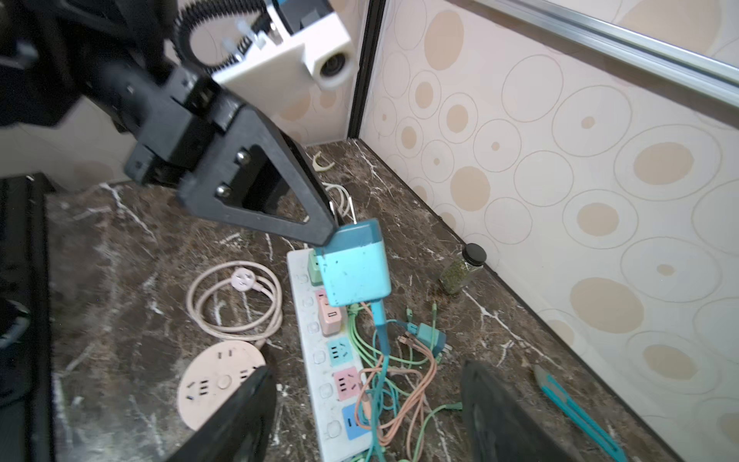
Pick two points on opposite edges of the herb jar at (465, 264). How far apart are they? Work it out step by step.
Actual size ≈ 11.4 cm
Edges: (444, 289), (481, 247)
Size in the image = √((481 - 444)² + (289 - 247)²) = 56 px
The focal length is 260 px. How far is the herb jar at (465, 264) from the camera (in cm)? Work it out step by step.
Distance from the camera = focal length × actual size / size in the image = 260 × 11.4 / 56 = 52.9 cm
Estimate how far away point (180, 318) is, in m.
0.391
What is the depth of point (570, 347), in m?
0.550
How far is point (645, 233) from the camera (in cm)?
41.6
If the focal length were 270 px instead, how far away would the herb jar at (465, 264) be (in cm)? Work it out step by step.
Distance from the camera = focal length × actual size / size in the image = 270 × 11.4 / 56 = 55.0 cm
